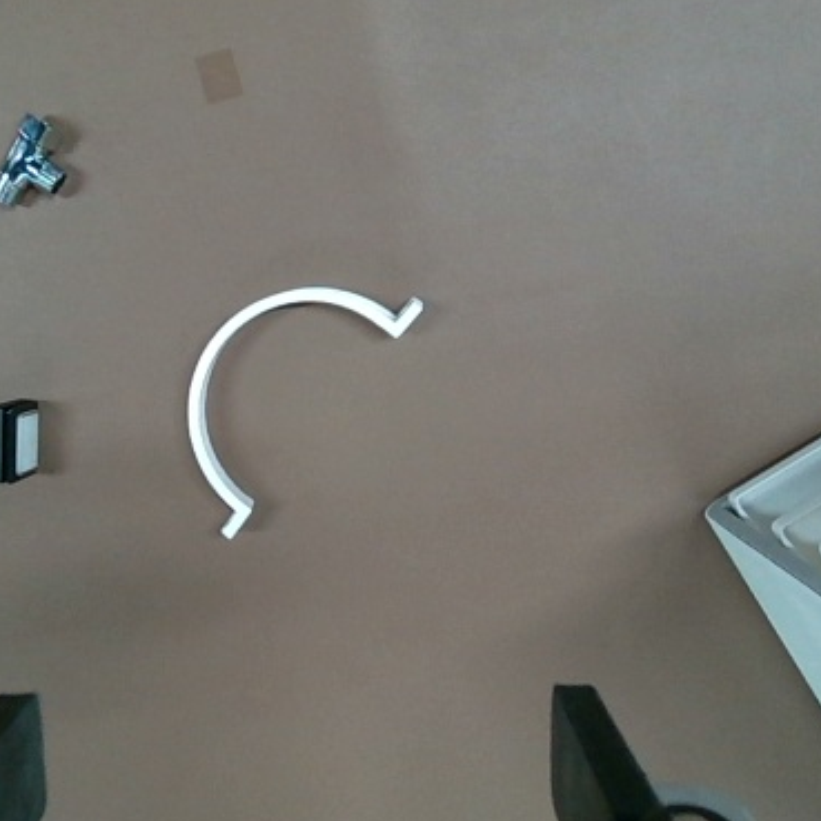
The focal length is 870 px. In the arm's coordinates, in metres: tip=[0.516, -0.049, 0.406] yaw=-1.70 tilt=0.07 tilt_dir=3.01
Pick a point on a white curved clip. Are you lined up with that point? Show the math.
White curved clip: pixel (312, 294)
Spot straight below the gripper: (341, 377)
Gap right in the image ≈ -0.017 m
Gap up in the image ≈ 0.055 m
Image right, in the arm's axes = (cos(yaw), sin(yaw)) = (cos(-1.70), sin(-1.70)) = (-0.129, -0.992)
Image up, in the arm's axes = (-sin(yaw), cos(yaw)) = (0.992, -0.129)
Move = gap right · image right + gap up · image up = -0.017 · (-0.129, -0.992) + 0.055 · (0.992, -0.129) = (0.057, 0.010) m
Goal = tip + move = (0.516, -0.049) + (0.057, 0.010) = (0.573, -0.039) m
Distance to move = √(0.057² + 0.010²) = 0.058 m
Lined up (within 0.02 m)? 0.058 ≥ 0.02, so no
